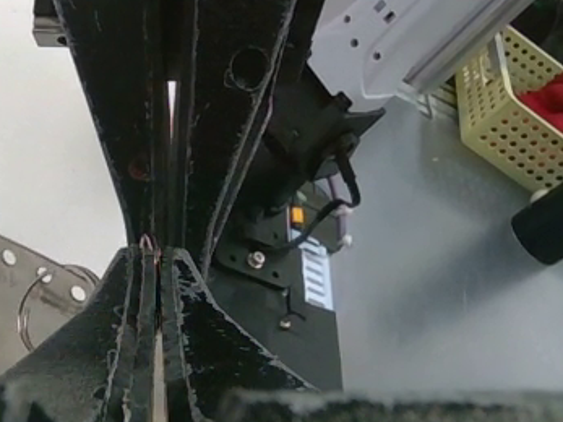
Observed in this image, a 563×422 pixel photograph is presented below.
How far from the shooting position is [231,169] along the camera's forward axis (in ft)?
0.51

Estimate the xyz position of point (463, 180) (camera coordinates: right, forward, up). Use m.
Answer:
(0.202, 0.846, 0.035)

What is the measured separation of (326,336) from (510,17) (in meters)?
0.27

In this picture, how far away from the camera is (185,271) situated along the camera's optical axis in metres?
0.12

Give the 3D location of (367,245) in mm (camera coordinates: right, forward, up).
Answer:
(76, 673, -31)

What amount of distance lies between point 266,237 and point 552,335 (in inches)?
13.82

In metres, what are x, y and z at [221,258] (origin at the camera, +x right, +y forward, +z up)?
(-0.048, 0.547, -0.037)

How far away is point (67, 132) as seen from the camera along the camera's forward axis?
1.751ft

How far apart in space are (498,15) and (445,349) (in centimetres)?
29.4

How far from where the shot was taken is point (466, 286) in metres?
0.73

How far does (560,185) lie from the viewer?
82.4 cm

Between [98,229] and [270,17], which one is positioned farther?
[98,229]

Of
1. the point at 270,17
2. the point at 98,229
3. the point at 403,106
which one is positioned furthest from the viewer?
the point at 403,106

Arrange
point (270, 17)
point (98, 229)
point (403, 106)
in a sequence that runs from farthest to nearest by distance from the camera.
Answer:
point (403, 106), point (98, 229), point (270, 17)

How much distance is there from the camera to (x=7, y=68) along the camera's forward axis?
53.2cm

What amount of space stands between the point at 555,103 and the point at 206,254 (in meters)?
0.90

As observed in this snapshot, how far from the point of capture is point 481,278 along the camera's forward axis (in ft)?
2.47

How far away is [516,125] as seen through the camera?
34.28 inches

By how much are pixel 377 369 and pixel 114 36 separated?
1.625 ft

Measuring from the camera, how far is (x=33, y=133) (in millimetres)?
514

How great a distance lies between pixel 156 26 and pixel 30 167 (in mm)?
395

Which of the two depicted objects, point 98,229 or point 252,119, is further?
point 98,229
